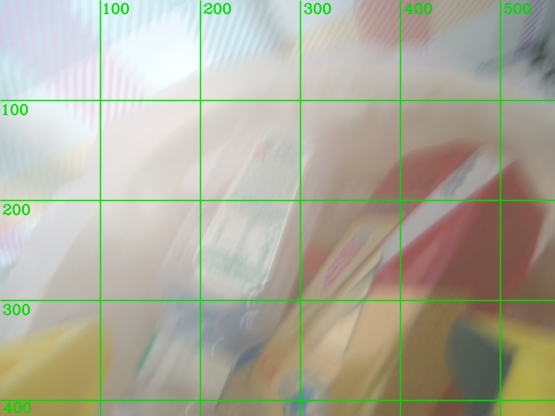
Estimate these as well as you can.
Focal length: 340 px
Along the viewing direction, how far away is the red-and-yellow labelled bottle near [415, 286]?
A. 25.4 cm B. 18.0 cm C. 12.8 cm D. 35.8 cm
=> C. 12.8 cm
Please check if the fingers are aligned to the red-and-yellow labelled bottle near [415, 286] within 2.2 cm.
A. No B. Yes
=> A. No
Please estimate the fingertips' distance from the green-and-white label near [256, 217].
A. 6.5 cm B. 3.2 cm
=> A. 6.5 cm
